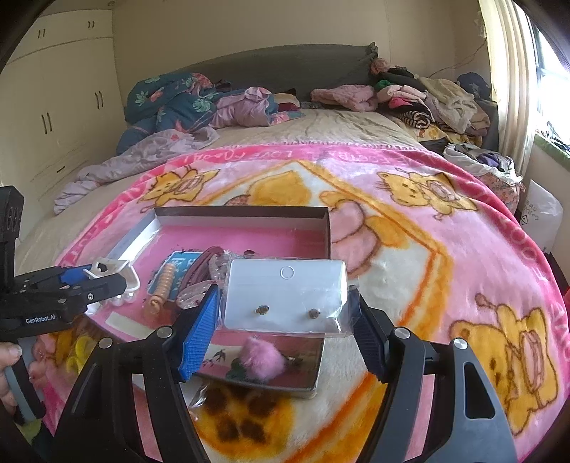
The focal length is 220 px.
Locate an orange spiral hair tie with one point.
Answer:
[160,289]

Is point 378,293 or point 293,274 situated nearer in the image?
point 293,274

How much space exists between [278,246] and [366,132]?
31.25 inches

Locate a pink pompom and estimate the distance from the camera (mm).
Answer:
(262, 360), 141 mm

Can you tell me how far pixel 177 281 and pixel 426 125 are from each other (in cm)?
157.8

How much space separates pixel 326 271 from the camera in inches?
4.28

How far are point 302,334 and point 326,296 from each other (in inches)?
0.84

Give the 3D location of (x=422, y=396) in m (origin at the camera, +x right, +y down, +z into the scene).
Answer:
(0.117, 0.137, 0.116)

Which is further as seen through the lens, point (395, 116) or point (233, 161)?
point (395, 116)

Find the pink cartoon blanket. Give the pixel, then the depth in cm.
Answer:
(428, 249), 25.3 cm

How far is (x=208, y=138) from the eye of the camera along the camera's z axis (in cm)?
90.7

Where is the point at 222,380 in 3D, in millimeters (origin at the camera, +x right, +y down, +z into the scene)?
(-44, 107, 129)

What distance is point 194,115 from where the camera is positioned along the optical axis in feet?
3.386

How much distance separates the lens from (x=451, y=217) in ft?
0.989

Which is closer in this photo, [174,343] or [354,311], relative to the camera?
[174,343]

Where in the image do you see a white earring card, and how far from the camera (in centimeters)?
(285, 292), 10.6 centimeters

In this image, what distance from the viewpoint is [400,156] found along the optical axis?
0.534m

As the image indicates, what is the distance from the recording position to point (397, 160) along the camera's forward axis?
52.4cm

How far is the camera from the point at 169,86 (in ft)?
3.296

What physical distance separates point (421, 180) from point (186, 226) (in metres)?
0.502

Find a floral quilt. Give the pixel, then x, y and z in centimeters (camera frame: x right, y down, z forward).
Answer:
(167, 100), at (-69.2, -80.3, 99.8)

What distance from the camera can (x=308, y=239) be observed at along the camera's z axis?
29.6 centimetres
